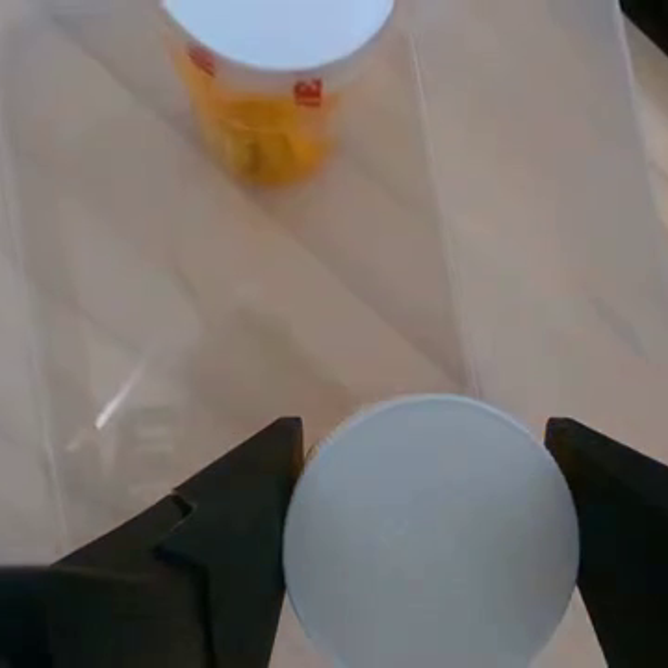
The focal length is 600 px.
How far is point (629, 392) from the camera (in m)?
0.194
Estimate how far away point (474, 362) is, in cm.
18.8
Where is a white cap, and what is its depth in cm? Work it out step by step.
Position in the image: (277, 36)
Opposite edges: (190, 36), (373, 36)
Apparent span = 373 - 190 = 183 px
Real span ≈ 3.2 cm
Depth = focal length * real span / apparent span = 600 * 3.2 / 183 = 10.5 cm
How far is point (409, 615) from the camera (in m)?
0.087
